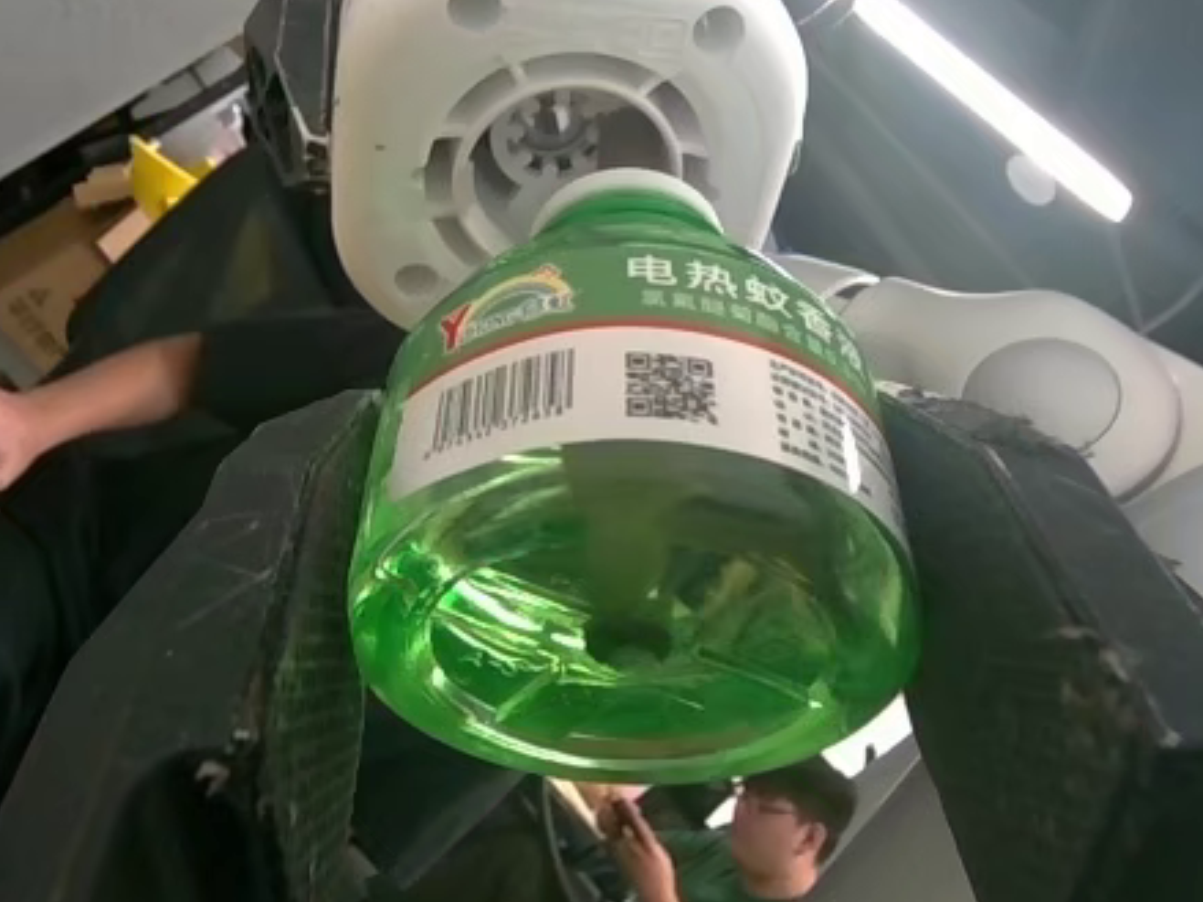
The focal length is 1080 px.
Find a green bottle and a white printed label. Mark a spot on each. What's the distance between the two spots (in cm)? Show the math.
Green bottle: pixel (628, 563), depth ≈ 7.8 cm
White printed label: pixel (593, 385), depth ≈ 7.5 cm
Offset across the image ≈ 1.3 cm
Depth offset = 7.8 - 7.5 = 0.3 cm
Total distance = sqrt(offset across the image^2 + depth offset^2) = sqrt(1.3^2 + 0.3^2) = 1.3 cm
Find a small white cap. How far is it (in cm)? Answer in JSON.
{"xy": [623, 179], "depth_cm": 11.6}
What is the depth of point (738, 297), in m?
0.082
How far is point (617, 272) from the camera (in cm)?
8.3
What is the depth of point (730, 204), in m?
0.125
